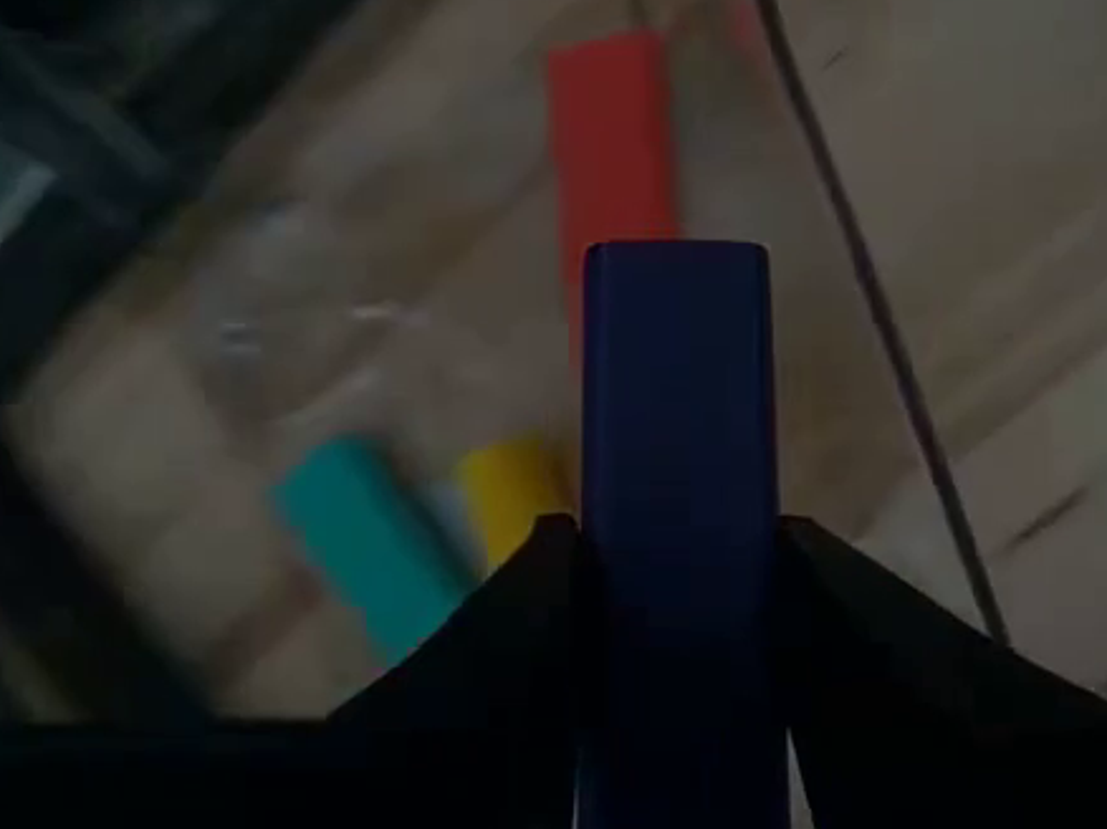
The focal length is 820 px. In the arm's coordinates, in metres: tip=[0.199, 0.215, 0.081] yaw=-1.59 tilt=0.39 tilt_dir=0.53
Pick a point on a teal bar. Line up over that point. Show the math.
Teal bar: at (362, 542)
Going straight down, the gripper lands at: (690, 564)
Error right in the picture ≈ -0.090 m
Error up in the picture ≈ -0.012 m (measured parallel to the ground, though from here the point appears above the landing spot)
Picture right, in the arm's axes = (cos(yaw), sin(yaw)) = (cos(-1.59), sin(-1.59)) = (-0.019, -1.000)
Picture up, in the arm's axes = (-sin(yaw), cos(yaw)) = (1.000, -0.019)
Move = error right × picture right + error up × picture up = -0.090 × (-0.019, -1.000) + (-0.012) × (1.000, -0.019) = (-0.010, 0.090) m
Goal = tip + move = (0.199, 0.215) + (-0.010, 0.090) = (0.189, 0.305) m
Distance to move = √((-0.010)² + 0.090²) = 0.091 m
Lined up before moving (within 0.02 m)? 0.091 ≥ 0.02, so no
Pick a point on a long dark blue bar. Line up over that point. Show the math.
Long dark blue bar: at (671, 466)
Going straight down, the gripper lands at: (690, 564)
Error right in the picture ≈ -0.001 m
Error up in the picture ≈ 0.014 m
Picture right, in the arm's axes = (cos(yaw), sin(yaw)) = (cos(-1.59), sin(-1.59)) = (-0.019, -1.000)
Picture up, in the arm's axes = (-sin(yaw), cos(yaw)) = (1.000, -0.019)
Move = error right × picture right + error up × picture up = -0.001 × (-0.019, -1.000) + 0.014 × (1.000, -0.019) = (0.014, 0.001) m
Goal = tip + move = (0.199, 0.215) + (0.014, 0.001) = (0.213, 0.216) m
Distance to move = √(0.014² + 0.001²) = 0.014 m
Lined up before moving (within 0.02 m)? 0.014 < 0.02, so yes
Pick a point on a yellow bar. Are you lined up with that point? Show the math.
Yellow bar: at (514, 496)
Going straight down, the gripper lands at: (690, 564)
Error right in the picture ≈ -0.048 m
Error up in the picture ≈ 0.001 m
Picture right, in the arm's axes = (cos(yaw), sin(yaw)) = (cos(-1.59), sin(-1.59)) = (-0.019, -1.000)
Picture up, in the arm's axes = (-sin(yaw), cos(yaw)) = (1.000, -0.019)
Move = error right × picture right + error up × picture up = -0.048 × (-0.019, -1.000) + 0.001 × (1.000, -0.019) = (0.002, 0.048) m
Goal = tip + move = (0.199, 0.215) + (0.002, 0.048) = (0.201, 0.263) m
Distance to move = √(0.002² + 0.048²) = 0.048 m
Lined up (within 0.02 m)? 0.048 ≥ 0.02, so no
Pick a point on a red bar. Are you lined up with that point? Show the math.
Red bar: at (615, 135)
Going straight down, the gripper lands at: (690, 564)
Error right in the picture ≈ -0.025 m
Error up in the picture ≈ 0.080 m
Picture right, in the arm's axes = (cos(yaw), sin(yaw)) = (cos(-1.59), sin(-1.59)) = (-0.019, -1.000)
Picture up, in the arm's axes = (-sin(yaw), cos(yaw)) = (1.000, -0.019)
Move = error right × picture right + error up × picture up = -0.025 × (-0.019, -1.000) + 0.080 × (1.000, -0.019) = (0.080, 0.023) m
Goal = tip + move = (0.199, 0.215) + (0.080, 0.023) = (0.279, 0.238) m
Distance to move = √(0.080² + 0.023²) = 0.083 m
Lined up (within 0.02 m)? 0.083 ≥ 0.02, so no
